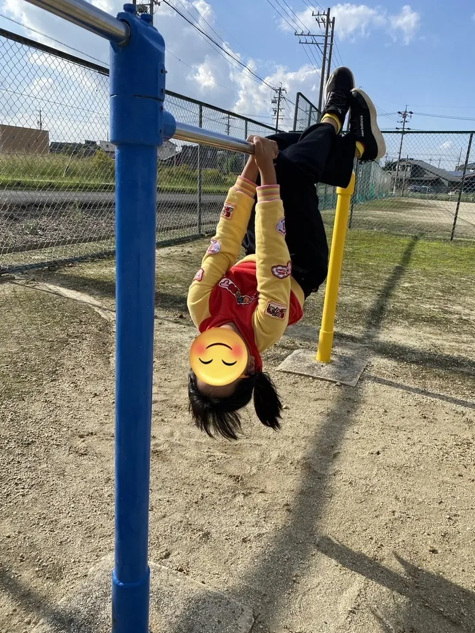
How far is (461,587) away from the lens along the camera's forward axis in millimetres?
1571

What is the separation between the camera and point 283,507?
6.19 ft

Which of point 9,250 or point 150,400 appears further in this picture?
point 9,250

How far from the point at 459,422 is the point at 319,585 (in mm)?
1386

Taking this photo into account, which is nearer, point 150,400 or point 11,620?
point 150,400

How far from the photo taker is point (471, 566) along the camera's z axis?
1.66m

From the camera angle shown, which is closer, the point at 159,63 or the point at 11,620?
the point at 159,63

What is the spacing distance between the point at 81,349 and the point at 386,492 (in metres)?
2.07

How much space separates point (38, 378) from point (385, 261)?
5.53 m

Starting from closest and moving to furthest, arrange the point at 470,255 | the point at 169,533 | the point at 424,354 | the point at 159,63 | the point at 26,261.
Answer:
the point at 159,63 → the point at 169,533 → the point at 424,354 → the point at 26,261 → the point at 470,255

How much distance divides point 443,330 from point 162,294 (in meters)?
2.46

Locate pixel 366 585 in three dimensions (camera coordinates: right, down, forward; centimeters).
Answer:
(42, 86, 156)

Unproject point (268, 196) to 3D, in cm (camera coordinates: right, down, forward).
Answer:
(11, -42, 171)

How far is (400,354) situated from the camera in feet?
11.2

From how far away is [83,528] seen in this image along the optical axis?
1709 mm

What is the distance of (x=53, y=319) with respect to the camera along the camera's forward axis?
3.62 meters

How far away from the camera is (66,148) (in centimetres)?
486

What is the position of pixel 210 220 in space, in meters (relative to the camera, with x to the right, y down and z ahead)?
(-0.50, -1.79, 9.06)

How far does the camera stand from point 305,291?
7.27ft

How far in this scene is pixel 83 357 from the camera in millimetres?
3068

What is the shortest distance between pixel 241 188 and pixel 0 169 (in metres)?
3.41

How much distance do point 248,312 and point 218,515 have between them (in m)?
0.77

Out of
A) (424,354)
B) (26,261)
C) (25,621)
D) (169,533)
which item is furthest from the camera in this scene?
(26,261)
